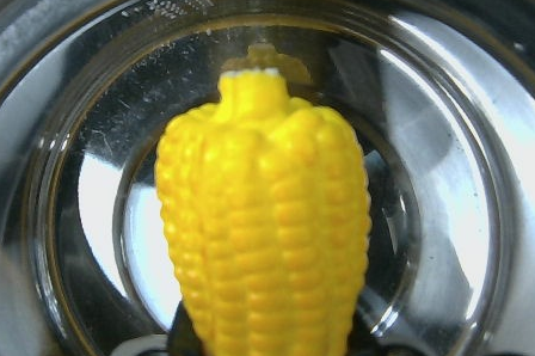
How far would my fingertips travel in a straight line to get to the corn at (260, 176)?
5.6 centimetres
